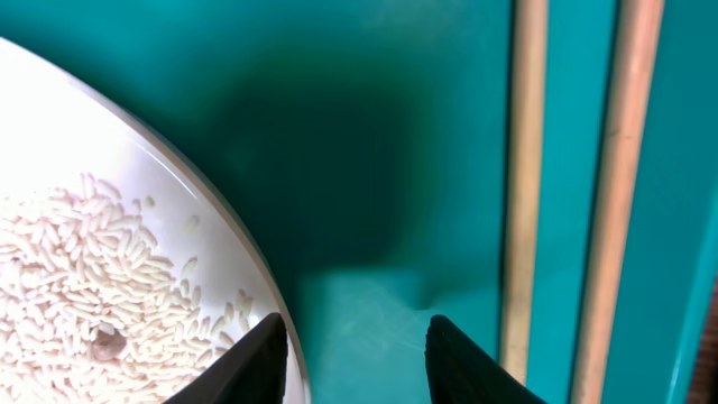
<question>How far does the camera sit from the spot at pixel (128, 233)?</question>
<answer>9.4 cm</answer>
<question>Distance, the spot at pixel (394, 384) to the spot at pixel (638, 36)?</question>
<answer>11.7 cm</answer>
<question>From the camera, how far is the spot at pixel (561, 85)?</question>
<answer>9.2 cm</answer>
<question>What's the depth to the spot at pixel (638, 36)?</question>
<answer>8.5 cm</answer>
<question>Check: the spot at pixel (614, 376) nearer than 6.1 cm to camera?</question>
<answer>no</answer>
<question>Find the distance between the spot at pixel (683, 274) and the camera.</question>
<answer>9.5 cm</answer>
